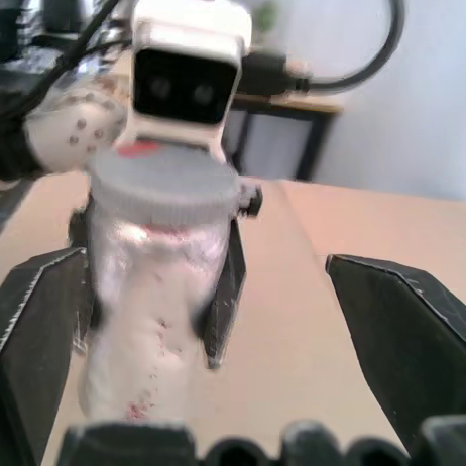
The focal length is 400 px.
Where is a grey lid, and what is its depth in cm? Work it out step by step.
Pixel: (197, 193)
Edges: (91, 180), (239, 189)
Span in pixels = √((239 − 91)² + (189 − 180)²) = 148 px
Physical span ≈ 4.6 cm
Distance = focal length × physical span ÷ span in pixels = 400 × 4.6 ÷ 148 = 12.4 cm
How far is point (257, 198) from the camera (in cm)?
20.1
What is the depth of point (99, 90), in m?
0.240
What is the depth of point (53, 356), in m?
0.076
